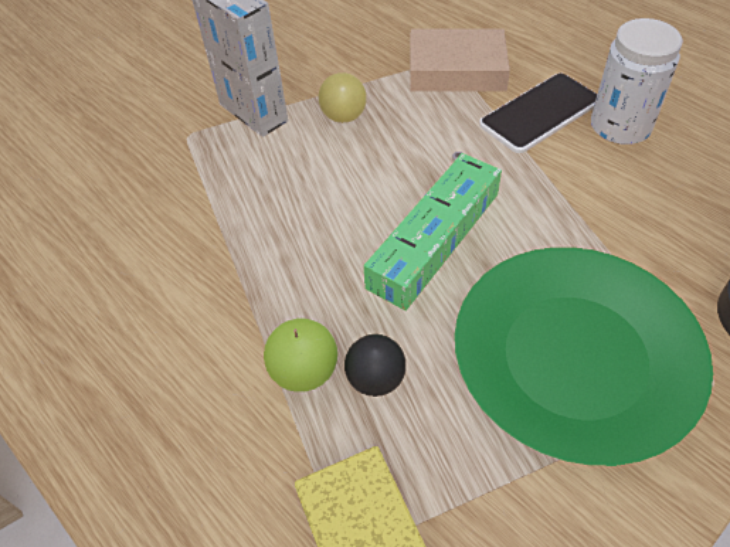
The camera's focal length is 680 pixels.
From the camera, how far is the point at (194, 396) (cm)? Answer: approx. 60.4 cm
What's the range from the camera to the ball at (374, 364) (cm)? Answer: approx. 55.5 cm
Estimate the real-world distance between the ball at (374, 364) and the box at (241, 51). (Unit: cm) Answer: approx. 37.1 cm
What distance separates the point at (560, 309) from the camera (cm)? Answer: approx. 63.3 cm
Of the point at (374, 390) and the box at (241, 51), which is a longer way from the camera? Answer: the box at (241, 51)
